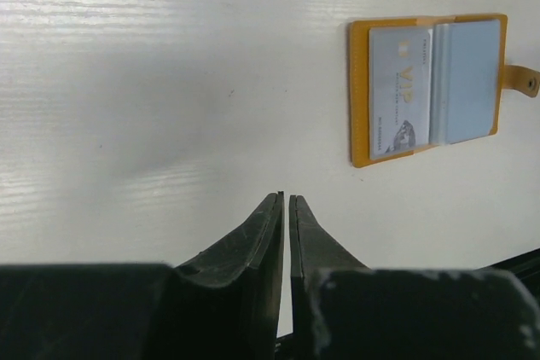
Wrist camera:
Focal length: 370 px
> To put the silvery VIP card @ (x=399, y=55) dead centre, is aiming the camera a bit more to the right the correct fix?
yes
> Which vertical rule-of-thirds line is the card holder @ (x=432, y=76) farther from: right or left?
left
